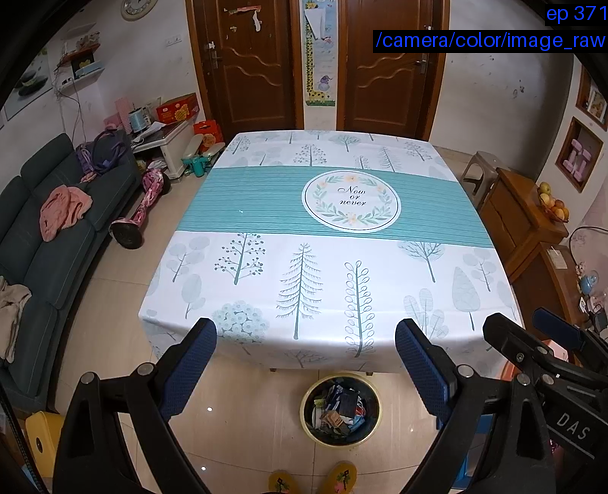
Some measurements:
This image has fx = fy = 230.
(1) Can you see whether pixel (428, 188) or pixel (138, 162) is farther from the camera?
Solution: It would be pixel (138, 162).
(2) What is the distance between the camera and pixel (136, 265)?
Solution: It's roughly 46.5 in from the lens.
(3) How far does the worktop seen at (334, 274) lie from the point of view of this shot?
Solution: Approximately 13.8 in.
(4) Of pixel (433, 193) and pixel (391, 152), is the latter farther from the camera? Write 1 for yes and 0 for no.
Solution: 1
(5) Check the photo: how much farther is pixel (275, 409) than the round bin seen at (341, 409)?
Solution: About 4.6 in further away.
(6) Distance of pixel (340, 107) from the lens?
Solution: Estimated at 67.0 in.
